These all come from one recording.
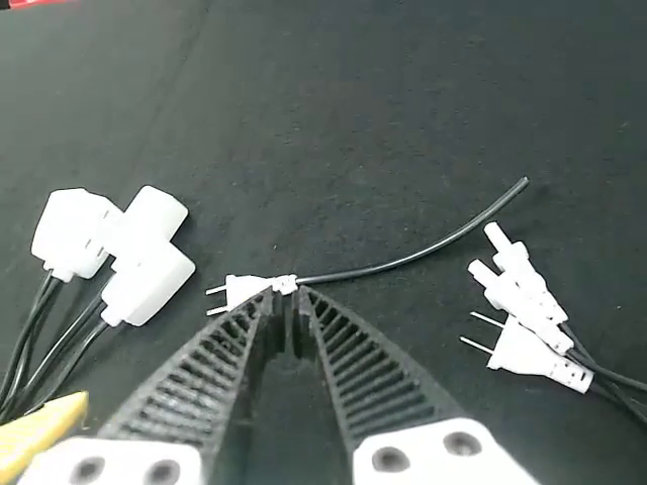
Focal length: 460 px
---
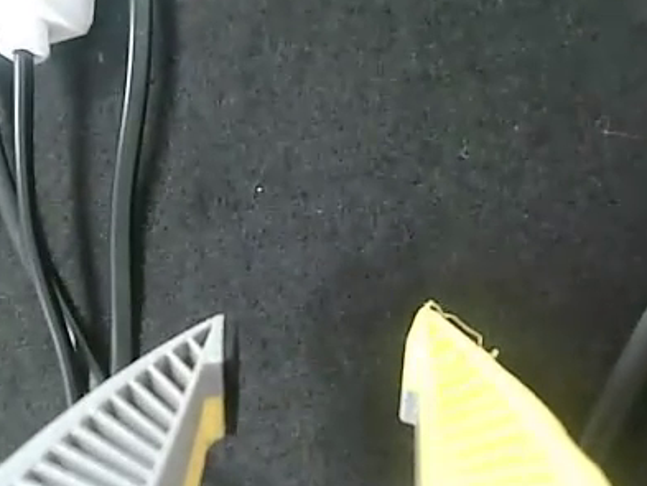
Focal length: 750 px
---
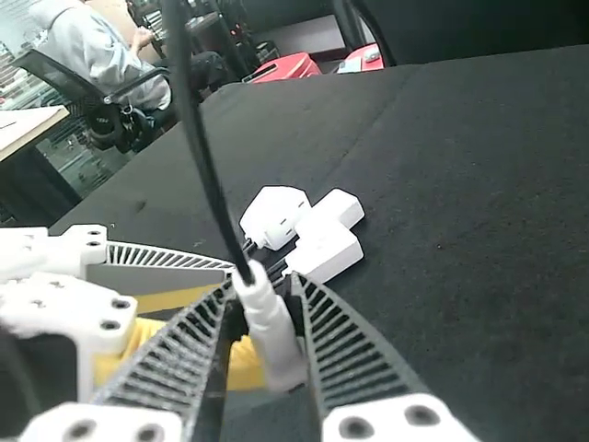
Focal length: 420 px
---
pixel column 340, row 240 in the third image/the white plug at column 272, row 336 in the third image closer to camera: The white plug at column 272, row 336 in the third image.
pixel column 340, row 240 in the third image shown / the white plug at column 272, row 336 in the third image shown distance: 6.8 in.
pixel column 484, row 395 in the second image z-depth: 4.3 in.
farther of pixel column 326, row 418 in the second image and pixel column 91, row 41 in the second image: Pixel column 91, row 41 in the second image.
